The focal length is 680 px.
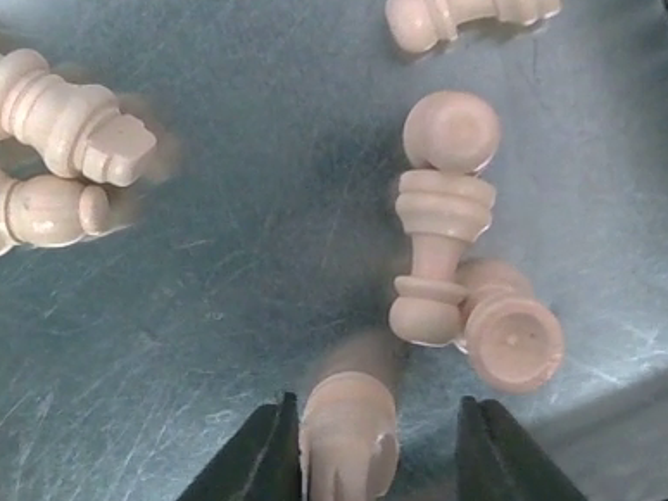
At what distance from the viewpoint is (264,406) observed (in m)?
0.089

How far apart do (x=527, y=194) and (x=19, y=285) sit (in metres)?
0.097

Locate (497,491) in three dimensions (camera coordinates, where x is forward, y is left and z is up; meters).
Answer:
(0.068, -0.016, -0.024)

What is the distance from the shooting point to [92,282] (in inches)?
5.10

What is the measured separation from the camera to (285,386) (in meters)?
0.129

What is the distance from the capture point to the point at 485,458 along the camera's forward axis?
0.075 m

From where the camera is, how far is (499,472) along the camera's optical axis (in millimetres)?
70

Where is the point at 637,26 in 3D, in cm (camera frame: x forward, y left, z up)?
(11.8, -5.5, 4.1)

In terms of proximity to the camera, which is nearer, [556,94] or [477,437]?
[477,437]

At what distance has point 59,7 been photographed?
12.4cm

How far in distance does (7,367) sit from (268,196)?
6.0 cm

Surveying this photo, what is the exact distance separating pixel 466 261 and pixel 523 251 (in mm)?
11

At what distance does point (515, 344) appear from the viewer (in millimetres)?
101

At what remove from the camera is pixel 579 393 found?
12.6cm

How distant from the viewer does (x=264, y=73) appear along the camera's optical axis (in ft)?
0.404

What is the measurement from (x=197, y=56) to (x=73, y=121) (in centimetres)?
2.6

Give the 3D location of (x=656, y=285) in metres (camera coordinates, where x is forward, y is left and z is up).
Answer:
(0.123, -0.060, -0.007)

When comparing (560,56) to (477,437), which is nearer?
(477,437)
